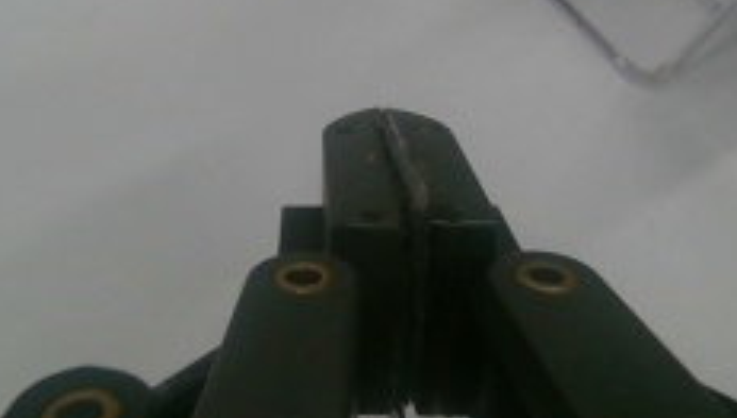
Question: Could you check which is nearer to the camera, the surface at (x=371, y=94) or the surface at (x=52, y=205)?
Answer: the surface at (x=52, y=205)

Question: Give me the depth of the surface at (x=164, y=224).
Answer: approximately 15 cm

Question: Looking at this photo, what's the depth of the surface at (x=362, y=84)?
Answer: approximately 18 cm

